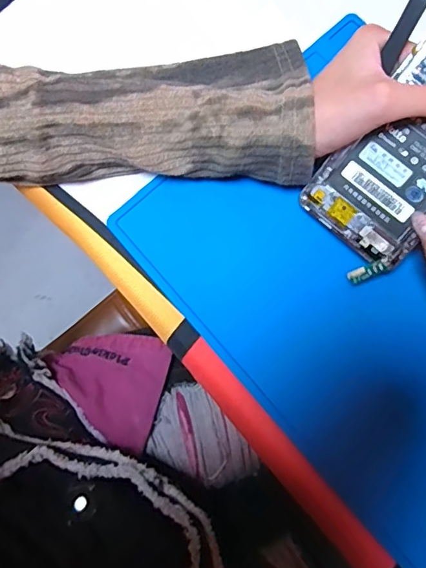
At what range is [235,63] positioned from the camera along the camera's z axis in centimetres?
29.6

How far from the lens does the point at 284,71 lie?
276 mm

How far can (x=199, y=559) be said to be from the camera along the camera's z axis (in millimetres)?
420

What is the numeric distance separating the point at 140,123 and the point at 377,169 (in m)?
0.140

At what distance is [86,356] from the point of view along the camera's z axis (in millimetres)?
484

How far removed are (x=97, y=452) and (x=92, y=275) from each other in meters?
0.713

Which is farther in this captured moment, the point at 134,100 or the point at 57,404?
the point at 57,404

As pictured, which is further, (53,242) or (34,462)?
(53,242)

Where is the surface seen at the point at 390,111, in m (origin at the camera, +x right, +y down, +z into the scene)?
(0.091, -0.089, 0.229)

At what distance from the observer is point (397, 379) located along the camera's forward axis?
11.87 inches

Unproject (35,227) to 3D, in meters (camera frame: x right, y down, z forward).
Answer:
(-0.403, -0.138, 1.103)

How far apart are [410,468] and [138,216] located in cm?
22.4

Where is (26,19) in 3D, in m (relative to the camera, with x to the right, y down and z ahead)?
(-0.139, -0.197, 0.328)

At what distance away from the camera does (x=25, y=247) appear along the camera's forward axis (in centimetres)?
110.5

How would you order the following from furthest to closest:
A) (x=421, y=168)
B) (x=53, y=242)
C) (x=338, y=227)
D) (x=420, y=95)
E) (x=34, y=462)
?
(x=53, y=242) > (x=34, y=462) > (x=338, y=227) > (x=421, y=168) > (x=420, y=95)

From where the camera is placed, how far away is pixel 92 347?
48.9cm

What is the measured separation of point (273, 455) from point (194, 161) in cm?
20.1

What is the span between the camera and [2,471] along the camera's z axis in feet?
1.282

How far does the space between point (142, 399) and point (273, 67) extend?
31.8cm

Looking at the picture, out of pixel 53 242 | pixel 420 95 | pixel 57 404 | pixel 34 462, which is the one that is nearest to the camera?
pixel 420 95

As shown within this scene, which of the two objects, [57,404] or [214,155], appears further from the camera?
[57,404]

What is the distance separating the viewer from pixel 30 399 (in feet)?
1.467

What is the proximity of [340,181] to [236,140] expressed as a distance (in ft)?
0.225
